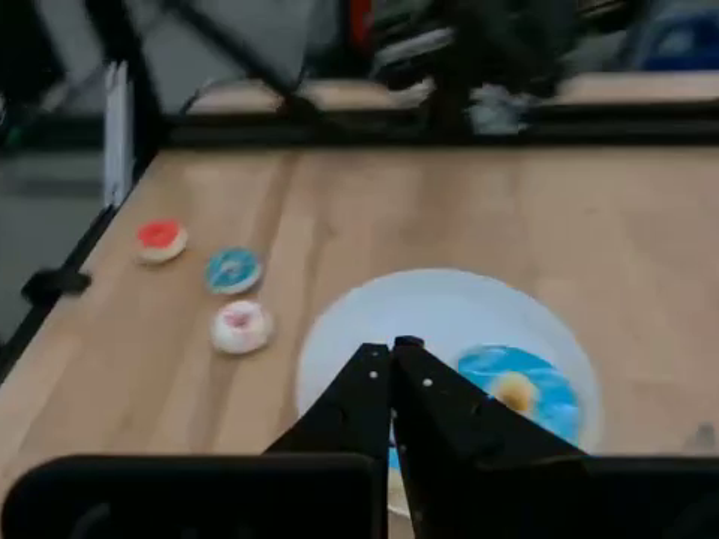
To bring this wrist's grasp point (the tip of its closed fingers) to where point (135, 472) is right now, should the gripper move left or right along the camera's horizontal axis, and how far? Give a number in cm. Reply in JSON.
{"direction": "left", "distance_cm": 2.2}

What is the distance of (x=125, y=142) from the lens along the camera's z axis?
537mm

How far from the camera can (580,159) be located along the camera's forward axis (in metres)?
0.565

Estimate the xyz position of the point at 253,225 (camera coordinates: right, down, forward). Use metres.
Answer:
(-0.112, -0.047, 0.509)

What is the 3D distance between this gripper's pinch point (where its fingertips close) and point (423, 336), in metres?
0.278

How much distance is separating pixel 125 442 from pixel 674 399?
15.28 inches

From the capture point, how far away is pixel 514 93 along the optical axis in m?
0.310

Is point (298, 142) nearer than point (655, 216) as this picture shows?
No

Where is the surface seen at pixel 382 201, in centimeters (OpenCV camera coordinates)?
(2.4, -7.4, 52.5)

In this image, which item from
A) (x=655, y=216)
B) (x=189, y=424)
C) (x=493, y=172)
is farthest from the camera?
(x=493, y=172)

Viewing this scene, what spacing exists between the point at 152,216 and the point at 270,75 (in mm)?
211

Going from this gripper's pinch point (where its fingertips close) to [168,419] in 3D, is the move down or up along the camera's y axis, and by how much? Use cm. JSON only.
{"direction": "down", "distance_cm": 9.1}

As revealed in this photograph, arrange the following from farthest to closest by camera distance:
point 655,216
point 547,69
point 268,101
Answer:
point 268,101
point 655,216
point 547,69

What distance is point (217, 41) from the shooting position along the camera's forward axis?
1.742ft

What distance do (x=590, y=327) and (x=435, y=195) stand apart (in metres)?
0.214

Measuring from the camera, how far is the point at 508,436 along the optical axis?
0.061m

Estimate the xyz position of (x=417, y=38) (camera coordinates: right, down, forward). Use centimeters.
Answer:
(3.8, -15.2, 31.8)

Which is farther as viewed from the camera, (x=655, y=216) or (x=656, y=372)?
(x=655, y=216)

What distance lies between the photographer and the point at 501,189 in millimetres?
533

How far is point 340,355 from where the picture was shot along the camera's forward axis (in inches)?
14.34

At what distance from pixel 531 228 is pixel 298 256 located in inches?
9.05

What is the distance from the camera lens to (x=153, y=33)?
53.0 cm

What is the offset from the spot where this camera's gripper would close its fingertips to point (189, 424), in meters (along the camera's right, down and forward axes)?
(-0.130, 0.093, 0.234)

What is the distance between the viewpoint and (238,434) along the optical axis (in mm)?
336

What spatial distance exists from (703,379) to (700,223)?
0.193 metres

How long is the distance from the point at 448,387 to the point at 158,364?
35.9 cm

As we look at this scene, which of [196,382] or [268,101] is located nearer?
[196,382]
